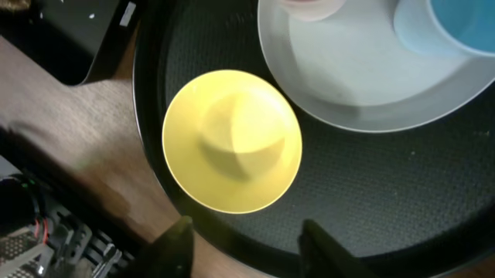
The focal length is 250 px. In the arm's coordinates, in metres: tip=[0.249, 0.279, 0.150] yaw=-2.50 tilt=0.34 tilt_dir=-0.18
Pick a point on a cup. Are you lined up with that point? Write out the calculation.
Cup: at (465, 22)
Where the gripper would land: (283, 147)
Gap right in the picture ≈ 0.131 m
Gap up in the picture ≈ 0.103 m
Picture right, in the arm's axes = (cos(yaw), sin(yaw)) = (cos(-2.50), sin(-2.50)) = (-0.801, -0.598)
Picture up, in the arm's axes = (-sin(yaw), cos(yaw)) = (0.598, -0.801)
Move = gap right × picture right + gap up × picture up = 0.131 × (-0.801, -0.598) + 0.103 × (0.598, -0.801) = (-0.043, -0.161) m
Target = tip + move = (0.249, 0.279) + (-0.043, -0.161) = (0.206, 0.118) m
Distance to move = √((-0.043)² + (-0.161)²) = 0.167 m
Lined up (within 0.02 m)? 0.167 ≥ 0.02, so no
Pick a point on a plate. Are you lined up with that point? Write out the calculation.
Plate: at (373, 88)
Where the gripper would land: (283, 147)
Gap right in the picture ≈ 0.075 m
Gap up in the picture ≈ 0.055 m
Picture right, in the arm's axes = (cos(yaw), sin(yaw)) = (cos(-2.50), sin(-2.50)) = (-0.801, -0.598)
Picture up, in the arm's axes = (-sin(yaw), cos(yaw)) = (0.598, -0.801)
Move = gap right × picture right + gap up × picture up = 0.075 × (-0.801, -0.598) + 0.055 × (0.598, -0.801) = (-0.027, -0.089) m
Target = tip + move = (0.249, 0.279) + (-0.027, -0.089) = (0.222, 0.190) m
Distance to move = √((-0.027)² + (-0.089)²) = 0.093 m
Lined up (within 0.02 m)? 0.093 ≥ 0.02, so no
